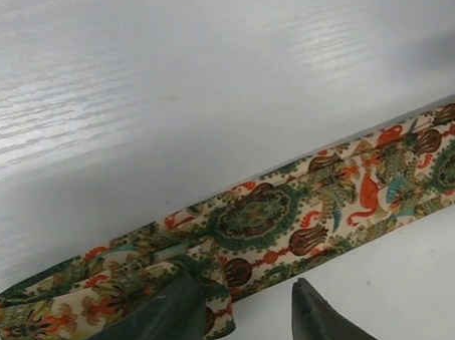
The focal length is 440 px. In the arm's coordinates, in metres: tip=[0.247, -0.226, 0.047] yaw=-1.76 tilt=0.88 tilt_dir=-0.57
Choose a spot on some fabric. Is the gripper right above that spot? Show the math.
Fabric: pixel (296, 216)
Going straight down, the gripper lands at: (227, 274)
Offset right in the picture ~ 0.034 m
Offset up in the picture ~ 0.022 m
Picture right, in the arm's axes = (cos(yaw), sin(yaw)) = (cos(-1.76), sin(-1.76)) = (-0.188, -0.982)
Picture up, in the arm's axes = (-sin(yaw), cos(yaw)) = (0.982, -0.188)
Move = offset right * picture right + offset up * picture up = 0.034 * (-0.188, -0.982) + 0.022 * (0.982, -0.188) = (0.015, -0.038) m
New position = tip + move = (0.247, -0.226) + (0.015, -0.038) = (0.262, -0.264) m
Distance to move = sqrt(0.015**2 + (-0.038)**2) = 0.041 m
Lined up (within 0.02 m)? 0.041 >= 0.02, so no
